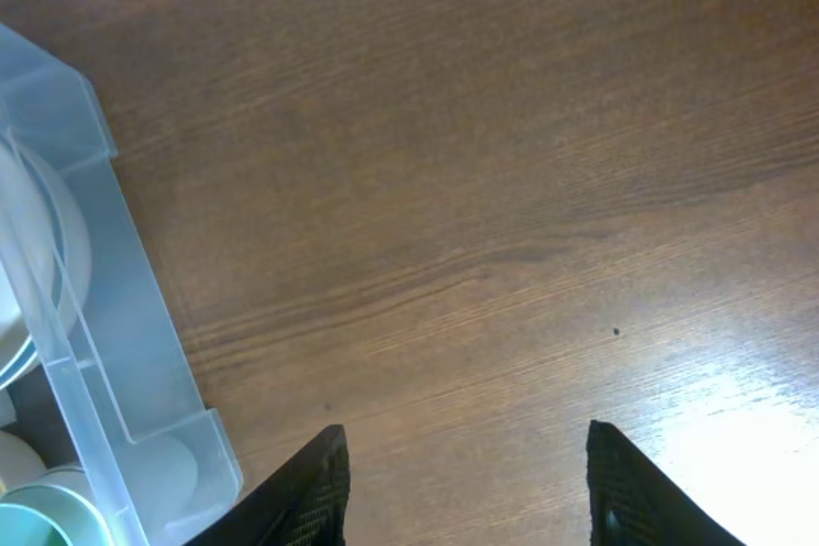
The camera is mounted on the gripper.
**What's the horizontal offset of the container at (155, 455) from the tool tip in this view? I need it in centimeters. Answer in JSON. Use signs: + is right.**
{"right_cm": -18.7}

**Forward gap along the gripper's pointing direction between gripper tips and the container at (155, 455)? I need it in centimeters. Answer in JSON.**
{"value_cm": 15.4}

